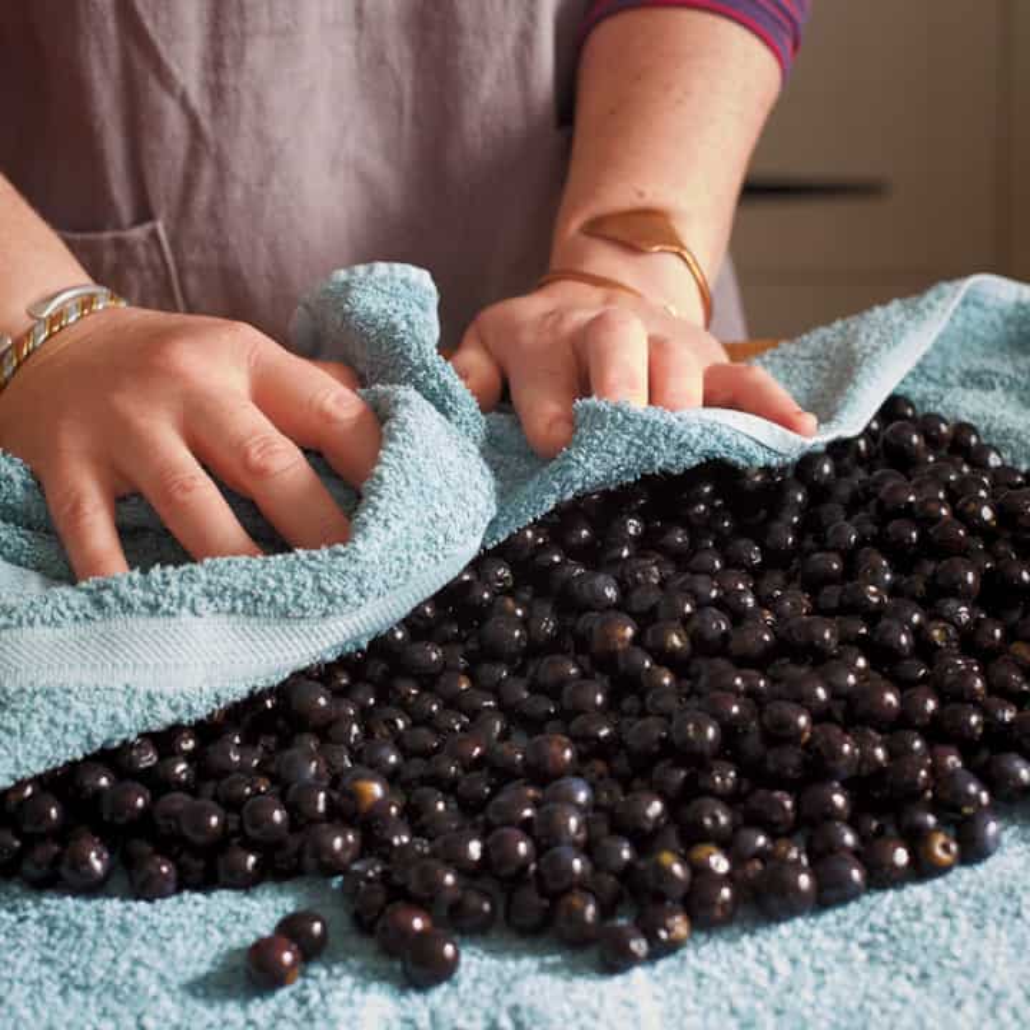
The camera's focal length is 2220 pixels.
straight-line distance the surface at (2, 653) to the gold bangle at (598, 282) - 286 millimeters
the gold bangle at (598, 282) z-depth - 816 millimeters
distance from the surface at (585, 711) to the surface at (285, 396) - 157 millimeters
farther object (the surface at (607, 211) | the surface at (2, 653)) - The surface at (607, 211)
viewer distance to the surface at (285, 396) - 716 millimeters
the surface at (585, 711) camera depth - 633 millimeters
